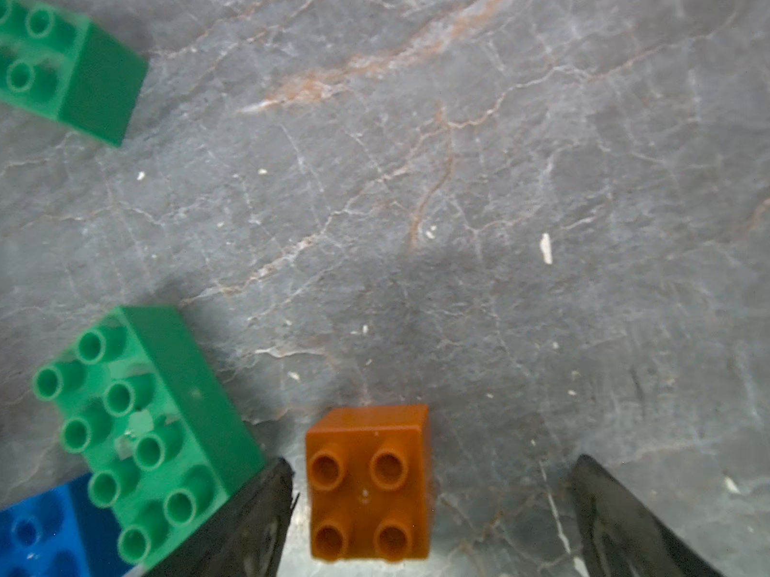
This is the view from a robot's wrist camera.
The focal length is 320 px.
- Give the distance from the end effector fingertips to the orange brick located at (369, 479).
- Around 0.021 metres.
